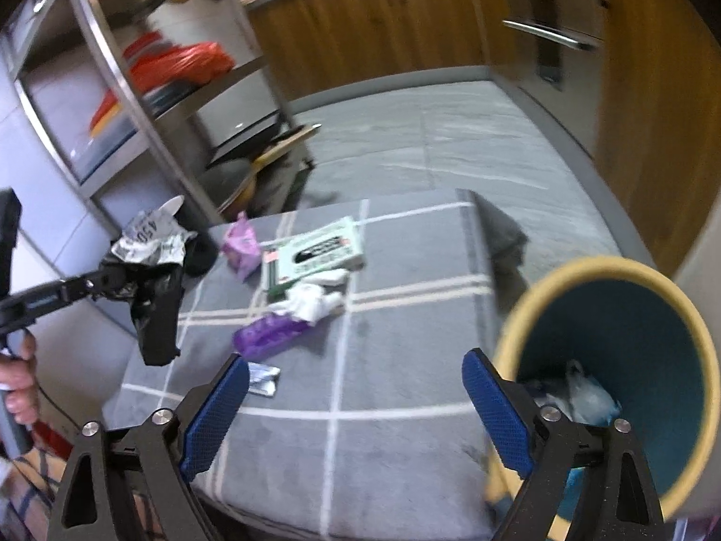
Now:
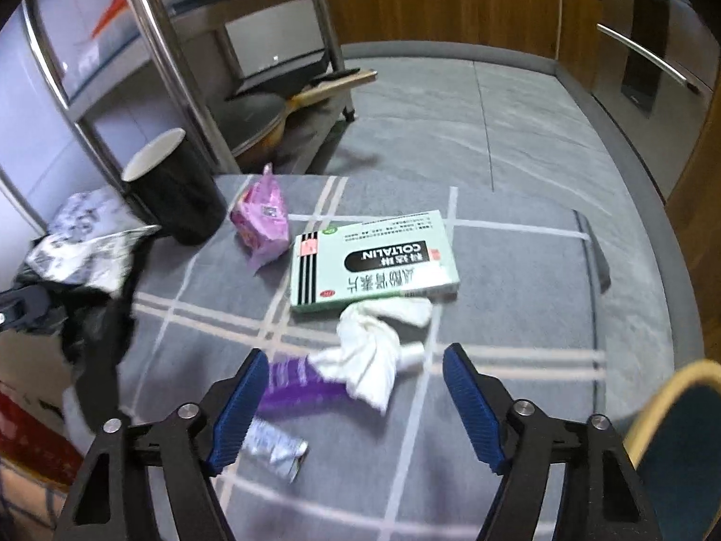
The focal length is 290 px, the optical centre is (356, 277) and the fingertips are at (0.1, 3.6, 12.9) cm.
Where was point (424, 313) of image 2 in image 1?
[338, 274]
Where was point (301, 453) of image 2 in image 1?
[275, 375]
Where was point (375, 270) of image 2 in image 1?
[311, 259]
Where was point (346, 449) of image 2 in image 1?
[303, 367]
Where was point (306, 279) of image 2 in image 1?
[272, 274]
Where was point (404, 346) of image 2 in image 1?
[327, 294]
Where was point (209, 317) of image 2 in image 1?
[215, 315]
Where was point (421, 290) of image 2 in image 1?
[338, 264]
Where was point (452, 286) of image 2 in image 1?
[359, 258]
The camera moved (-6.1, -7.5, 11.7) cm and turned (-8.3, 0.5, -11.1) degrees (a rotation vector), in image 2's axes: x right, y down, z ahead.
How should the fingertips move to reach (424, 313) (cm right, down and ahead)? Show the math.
Same point in image 1: (338, 274)
Lens distortion: small
Without the rotation = (338, 274) rotated by (8.3, -0.5, 11.1) degrees = (340, 228)
Shift in y = 228 - 313 = -85 px
Pixels from centre = 228 - 277 = -49 px
Depth = (focal length * move down - pixels from centre * move ahead) / shift = (290 * (-7.5) - (-49) * 11.7) / (-85) = (-2175 - (-573.3)) / (-85) = -1601.7 / (-85) = 18.8 cm
Right of the camera = (x - centre x) * depth / focal length = (424 - 356) * 18.8 / 290 = 4.4 cm
Down from the camera = (y - centre y) * depth / focal length = (313 - 277) * 18.8 / 290 = 2.3 cm
Offset = (right, down, depth) - fingertips = (4.4, 2.3, 18.8) - (0.1, 3.6, 12.9) = (4.3, -1.3, 5.9) cm
Would the fingertips close on that exact spot? no
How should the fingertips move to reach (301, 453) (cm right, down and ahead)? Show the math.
Same point in image 1: (275, 375)
Lens distortion: too large to triangulate
Depth by eye ~ 16.1 cm
Right of the camera ~ -3.6 cm
Down from the camera ~ 11.5 cm
Offset = (right, down, depth) - fingertips = (-3.6, 11.5, 16.1) - (0.1, 3.6, 12.9) = (-3.7, 7.9, 3.2) cm
Would the fingertips close on that exact spot? no
